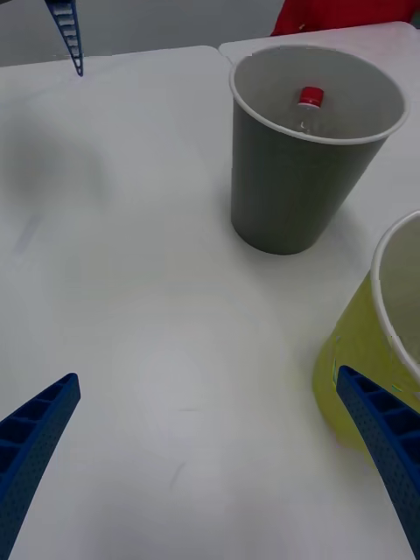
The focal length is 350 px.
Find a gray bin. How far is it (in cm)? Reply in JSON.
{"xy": [297, 192], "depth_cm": 41.4}
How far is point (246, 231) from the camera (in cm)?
53.6
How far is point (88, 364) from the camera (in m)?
0.430
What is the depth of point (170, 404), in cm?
41.4
